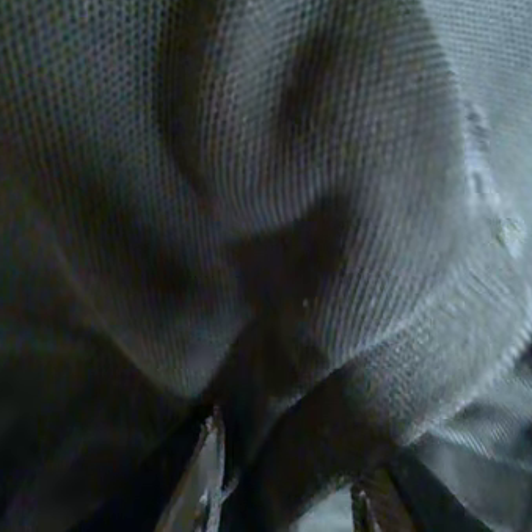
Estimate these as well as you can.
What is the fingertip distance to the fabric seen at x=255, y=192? Around 4.8 cm, I'd say.
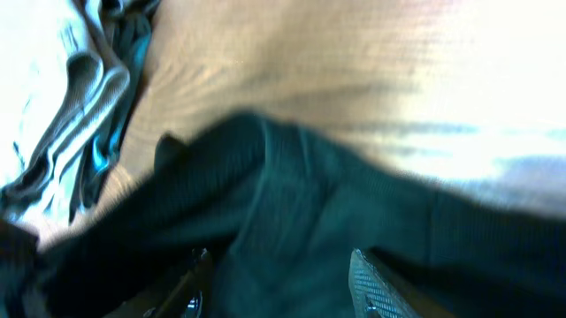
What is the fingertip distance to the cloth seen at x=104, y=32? Around 32.6 cm, I'd say.
